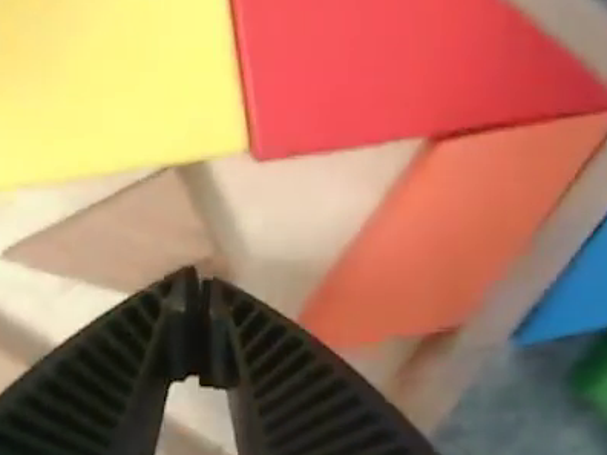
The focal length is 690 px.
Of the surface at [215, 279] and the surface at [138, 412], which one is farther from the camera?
the surface at [215, 279]

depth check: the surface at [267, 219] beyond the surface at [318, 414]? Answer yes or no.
yes

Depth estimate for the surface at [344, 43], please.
11.7 centimeters

